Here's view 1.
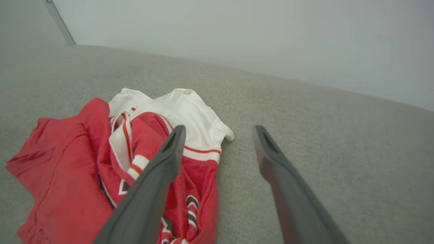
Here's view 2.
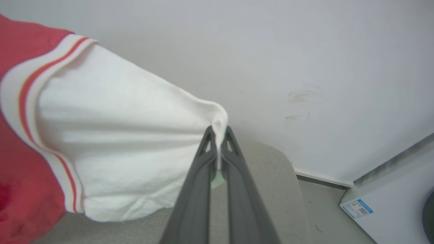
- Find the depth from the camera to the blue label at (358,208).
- about 75.2 centimetres
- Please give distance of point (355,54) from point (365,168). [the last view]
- about 60.9 centimetres
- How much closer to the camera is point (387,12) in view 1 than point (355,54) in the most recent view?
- 10.0 centimetres
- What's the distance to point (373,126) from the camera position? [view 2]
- about 59.9 centimetres
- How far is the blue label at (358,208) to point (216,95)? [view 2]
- about 84.4 centimetres
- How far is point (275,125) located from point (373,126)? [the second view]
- about 35.6 centimetres
